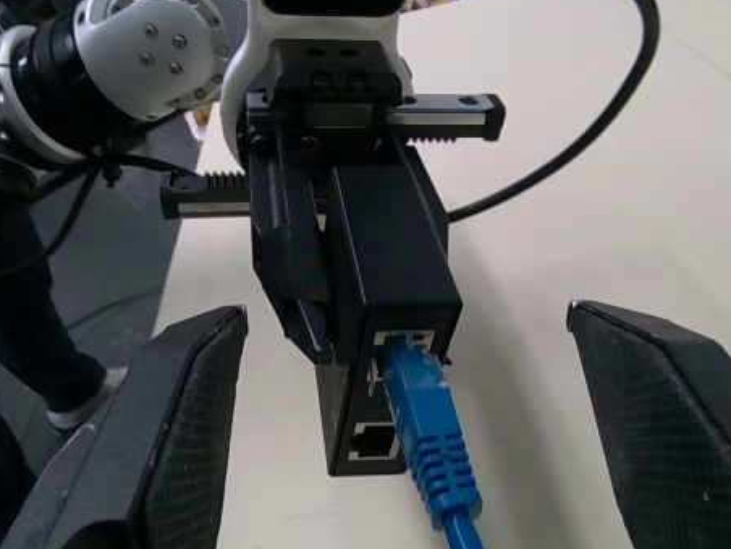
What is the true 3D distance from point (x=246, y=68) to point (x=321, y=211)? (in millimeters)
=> 56 mm
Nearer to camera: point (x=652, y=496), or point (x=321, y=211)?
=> Point (x=652, y=496)
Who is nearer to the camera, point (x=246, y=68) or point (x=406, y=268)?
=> Point (x=406, y=268)
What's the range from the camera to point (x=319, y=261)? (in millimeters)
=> 144 mm
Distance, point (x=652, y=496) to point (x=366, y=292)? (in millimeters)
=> 62 mm
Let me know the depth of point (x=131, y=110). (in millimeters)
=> 267 mm
